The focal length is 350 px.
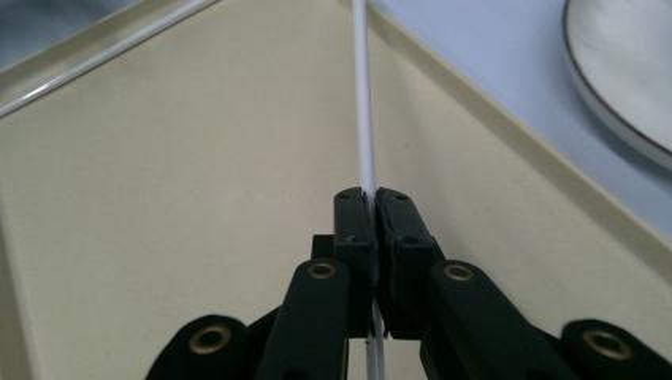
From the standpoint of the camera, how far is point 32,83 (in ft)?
0.808

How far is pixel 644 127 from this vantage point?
0.172 metres

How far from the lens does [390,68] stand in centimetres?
21.2

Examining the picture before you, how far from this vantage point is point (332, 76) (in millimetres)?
215

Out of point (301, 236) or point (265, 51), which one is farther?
point (265, 51)

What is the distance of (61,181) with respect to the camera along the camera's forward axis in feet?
0.688

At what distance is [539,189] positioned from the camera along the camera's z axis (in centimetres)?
16.8

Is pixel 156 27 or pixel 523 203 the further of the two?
pixel 156 27

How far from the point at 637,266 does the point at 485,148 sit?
8.3 cm

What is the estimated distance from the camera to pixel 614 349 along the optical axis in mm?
54

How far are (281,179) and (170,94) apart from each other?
106 millimetres

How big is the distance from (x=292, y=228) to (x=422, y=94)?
4.26 inches

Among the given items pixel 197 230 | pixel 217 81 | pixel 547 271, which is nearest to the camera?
pixel 547 271

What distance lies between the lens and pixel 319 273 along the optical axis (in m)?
0.073

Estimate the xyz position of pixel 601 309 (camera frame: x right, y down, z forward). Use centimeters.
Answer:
(11.2, 5.0, 14.3)

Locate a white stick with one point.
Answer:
(363, 95)

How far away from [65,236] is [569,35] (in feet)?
0.961

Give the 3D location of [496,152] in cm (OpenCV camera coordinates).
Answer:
(8.5, -2.0, 17.9)
